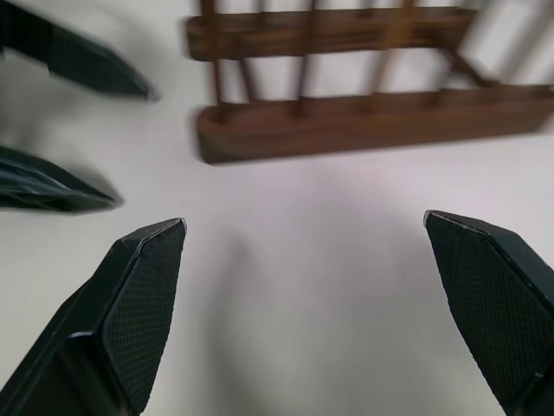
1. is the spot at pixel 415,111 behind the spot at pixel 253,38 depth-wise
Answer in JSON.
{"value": false}
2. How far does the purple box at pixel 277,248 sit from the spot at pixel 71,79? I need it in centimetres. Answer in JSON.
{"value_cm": null}
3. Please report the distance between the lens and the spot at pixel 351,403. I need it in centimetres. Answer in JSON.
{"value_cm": 11}
